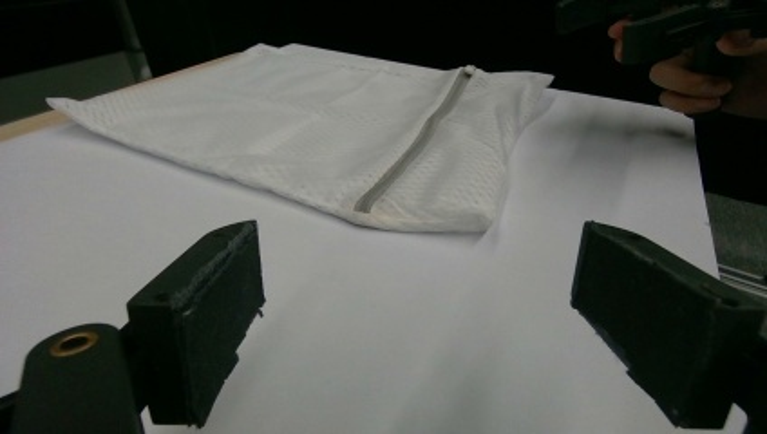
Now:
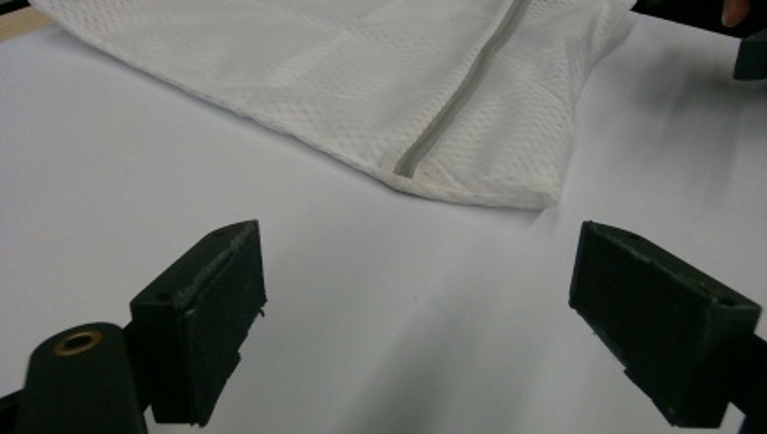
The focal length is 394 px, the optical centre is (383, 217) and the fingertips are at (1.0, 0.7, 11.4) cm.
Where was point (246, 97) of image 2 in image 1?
[228, 162]
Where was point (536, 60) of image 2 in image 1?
[472, 122]
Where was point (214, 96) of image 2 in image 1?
[201, 164]
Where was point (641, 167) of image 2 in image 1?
[568, 197]
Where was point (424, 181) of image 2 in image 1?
[379, 215]
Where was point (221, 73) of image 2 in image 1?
[208, 147]
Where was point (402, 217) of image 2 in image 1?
[362, 246]
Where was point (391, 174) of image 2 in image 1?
[352, 211]
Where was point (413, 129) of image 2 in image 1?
[370, 178]
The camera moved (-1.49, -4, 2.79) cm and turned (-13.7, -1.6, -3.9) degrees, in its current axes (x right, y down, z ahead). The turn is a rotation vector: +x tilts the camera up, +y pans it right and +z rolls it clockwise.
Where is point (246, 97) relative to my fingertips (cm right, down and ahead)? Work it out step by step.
Same point in image 1: (228, 162)
Lens distortion: small
With the camera's turn undone = (228, 162) rotated by (13.7, 1.6, 3.9) degrees = (238, 51)
Disparity in y = 51 − 97 = -46 px
Pixels from centre = 51 − 217 = -166 px
Depth = (focal length × move down − pixels from centre × move ahead) ÷ disparity = (394 × (-4) − (-166) × 2.79) ÷ (-46) = (-1576 − (-463.14)) ÷ (-46) = -1112.86 ÷ (-46) = 24.2 cm
Right of the camera = (x − centre x) × depth ÷ focal length = (246 − 383) × 24.2 ÷ 394 = -8.4 cm
Down from the camera = (y − centre y) × depth ÷ focal length = (97 − 217) × 24.2 ÷ 394 = -7.4 cm
Offset = (right, down, depth) − fingertips = (-8.4, -7.4, 24.2) − (1.0, 0.7, 11.4) = (-9.4, -8.1, 12.8) cm
Would closing now pinch that exact spot? no
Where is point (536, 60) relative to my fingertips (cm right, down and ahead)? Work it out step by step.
Same point in image 1: (472, 122)
Lens distortion: small
With the camera's turn undone = (472, 122) rotated by (13.7, 1.6, 3.9) degrees = (503, 21)
Disparity in y = 21 − 60 = -39 px
Pixels from centre = 21 − 217 = -196 px
Depth = (focal length × move down − pixels from centre × move ahead) ÷ disparity = (394 × (-4) − (-196) × 2.79) ÷ (-39) = (-1576 − (-546.84)) ÷ (-39) = -1029.16 ÷ (-39) = 26.4 cm
Right of the camera = (x − centre x) × depth ÷ focal length = (536 − 383) × 26.4 ÷ 394 = 10.3 cm
Down from the camera = (y − centre y) × depth ÷ focal length = (60 − 217) × 26.4 ÷ 394 = -10.5 cm
Offset = (right, down, depth) − fingertips = (10.3, -10.5, 26.4) − (1.0, 0.7, 11.4) = (9.3, -11.2, 15.0) cm
Would closing now pinch that exact spot? no
